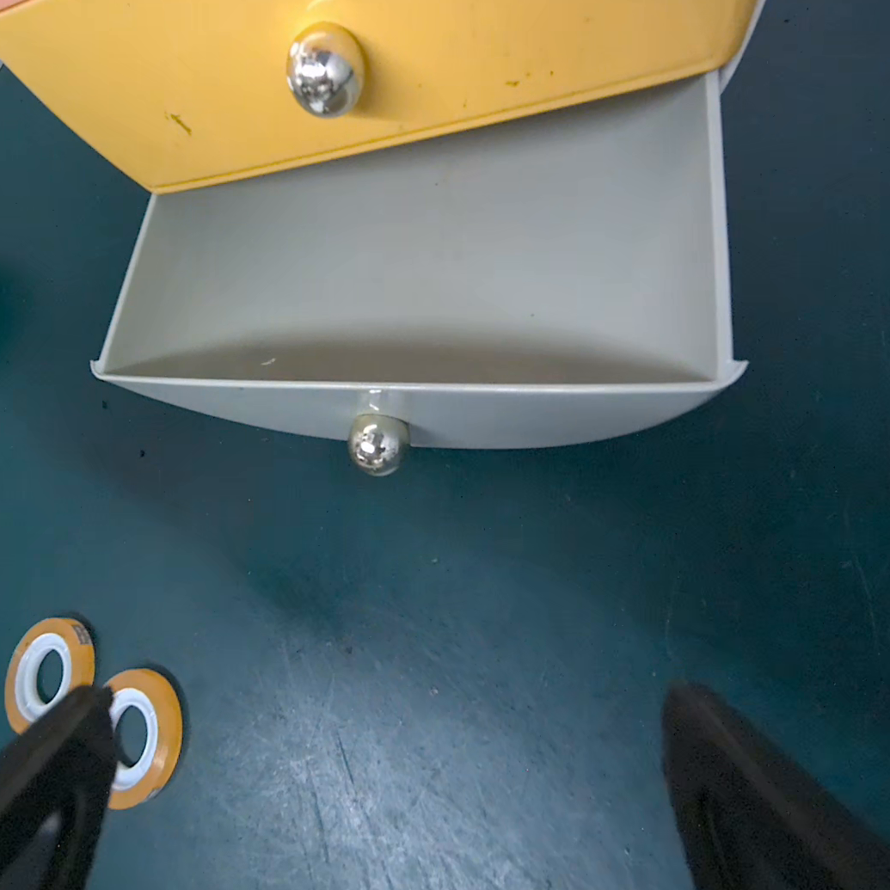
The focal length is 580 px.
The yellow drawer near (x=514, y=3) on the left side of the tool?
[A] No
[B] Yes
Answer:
A
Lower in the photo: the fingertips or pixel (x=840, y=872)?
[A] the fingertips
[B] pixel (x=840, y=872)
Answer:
B
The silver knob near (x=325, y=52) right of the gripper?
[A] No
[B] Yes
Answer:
A
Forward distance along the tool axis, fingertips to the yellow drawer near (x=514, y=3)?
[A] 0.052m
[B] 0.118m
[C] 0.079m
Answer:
B
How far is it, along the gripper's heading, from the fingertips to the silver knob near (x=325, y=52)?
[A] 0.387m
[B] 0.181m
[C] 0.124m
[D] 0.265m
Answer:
C
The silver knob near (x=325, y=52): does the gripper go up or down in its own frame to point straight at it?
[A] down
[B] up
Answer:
B
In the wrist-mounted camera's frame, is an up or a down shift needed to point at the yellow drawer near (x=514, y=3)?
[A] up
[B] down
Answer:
A
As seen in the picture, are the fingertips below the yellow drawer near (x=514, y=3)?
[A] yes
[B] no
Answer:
A
